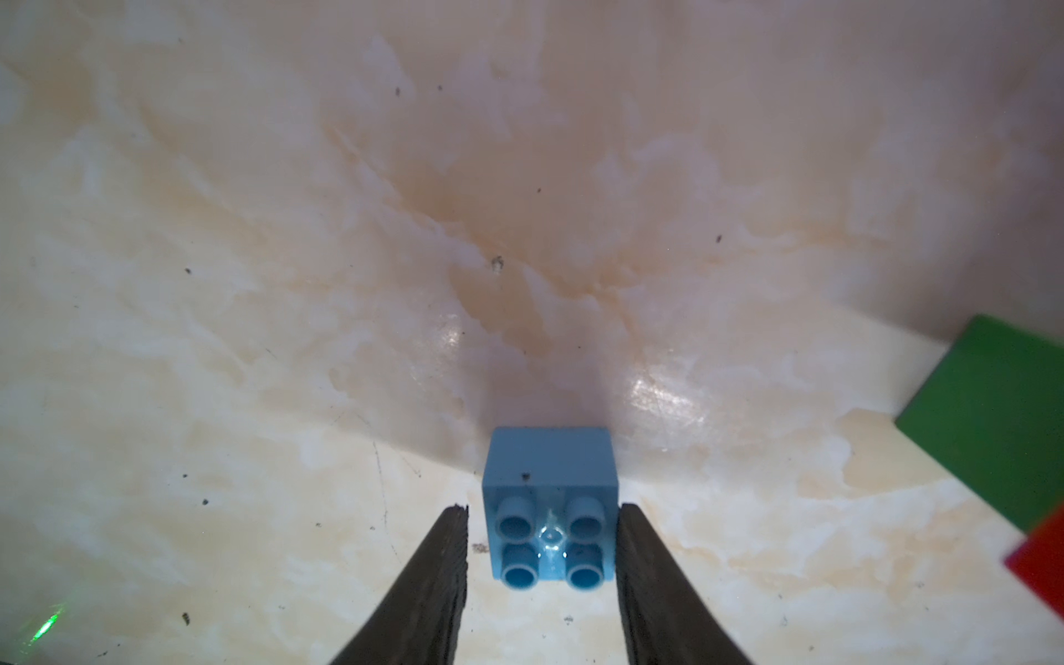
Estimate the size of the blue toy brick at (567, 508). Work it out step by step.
Actual span ≈ 3.0 cm
Edge pixels: (485, 508), (618, 508)
Span in the image = 618 - 485 = 133 px
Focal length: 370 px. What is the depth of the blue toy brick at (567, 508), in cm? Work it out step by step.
Depth = focal length * actual span / span in the image = 370 * 3.0 / 133 = 8.3 cm
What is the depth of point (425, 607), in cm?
6.9
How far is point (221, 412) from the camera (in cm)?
10.3
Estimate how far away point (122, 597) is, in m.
0.14
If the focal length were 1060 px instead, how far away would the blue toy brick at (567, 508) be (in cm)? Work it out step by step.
Depth = focal length * actual span / span in the image = 1060 * 3.0 / 133 = 23.9 cm
